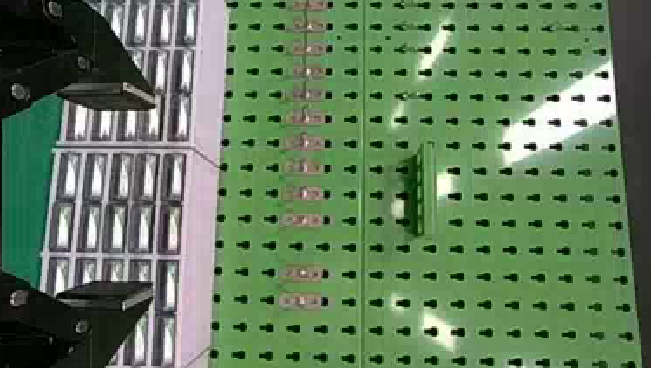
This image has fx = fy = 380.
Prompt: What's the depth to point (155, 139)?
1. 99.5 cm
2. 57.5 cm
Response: 2.

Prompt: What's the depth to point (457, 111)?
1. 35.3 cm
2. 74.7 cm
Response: 2.

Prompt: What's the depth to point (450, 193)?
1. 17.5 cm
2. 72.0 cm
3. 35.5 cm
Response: 2.

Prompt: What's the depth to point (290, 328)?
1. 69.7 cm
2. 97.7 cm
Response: 1.

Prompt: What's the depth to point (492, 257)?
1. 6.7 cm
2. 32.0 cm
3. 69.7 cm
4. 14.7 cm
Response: 3.

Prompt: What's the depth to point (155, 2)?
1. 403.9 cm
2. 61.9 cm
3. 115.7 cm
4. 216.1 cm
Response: 2.

